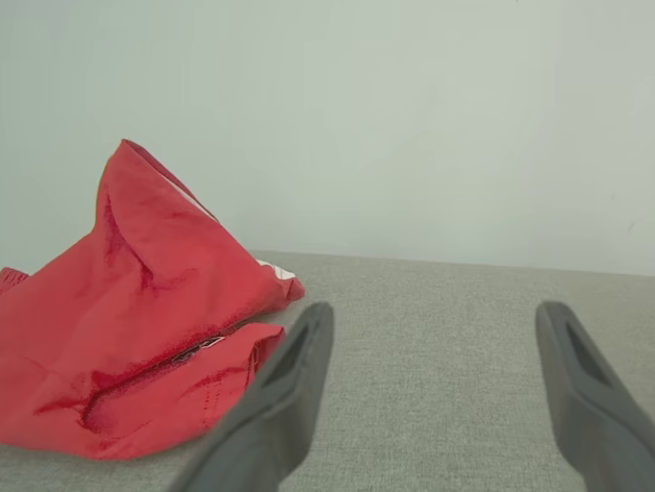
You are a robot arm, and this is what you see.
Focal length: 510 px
Can you tell how far the surface at (456,146) is from the camera in m? Roughly is fine. Reply in plain English. -> Measured from the camera, the surface at (456,146) is 0.60 m away.
Would you say the crumpled garment at (117,324) lies more than 0.2 m from where the camera is? Yes or no? It may not be in the frame, in which case answer "N/A". -> Yes
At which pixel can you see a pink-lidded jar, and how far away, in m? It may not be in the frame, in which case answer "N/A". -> N/A
What's the camera's distance to the surface at (285,76) in m? Roughly is fine. Reply in plain English. -> The surface at (285,76) lies at roughly 0.61 m from the camera.
